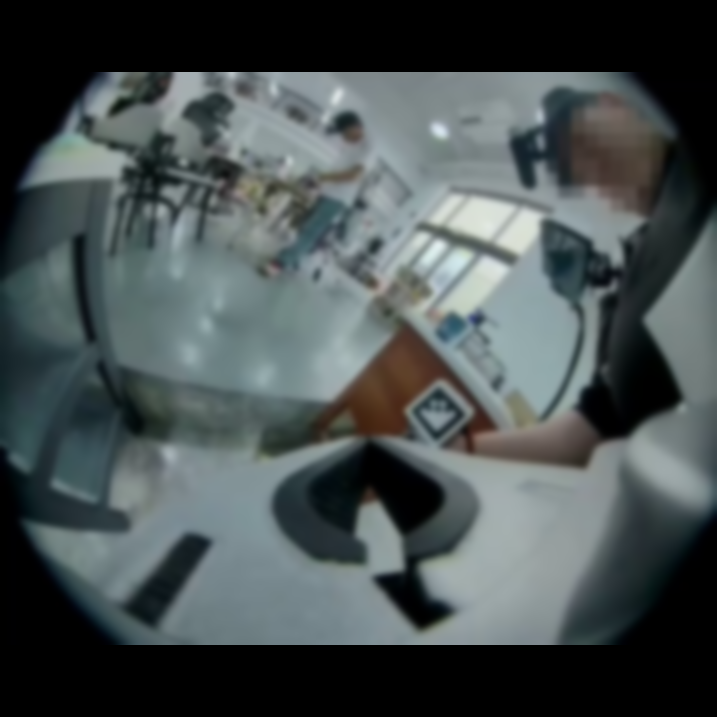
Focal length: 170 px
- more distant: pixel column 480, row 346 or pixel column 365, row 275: Pixel column 365, row 275.
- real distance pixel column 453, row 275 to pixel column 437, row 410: 4.32 metres.
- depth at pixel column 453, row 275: 3.52 metres.
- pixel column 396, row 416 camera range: 0.45 metres.
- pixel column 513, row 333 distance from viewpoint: 2.18 metres.
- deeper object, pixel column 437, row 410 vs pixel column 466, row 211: Pixel column 466, row 211.
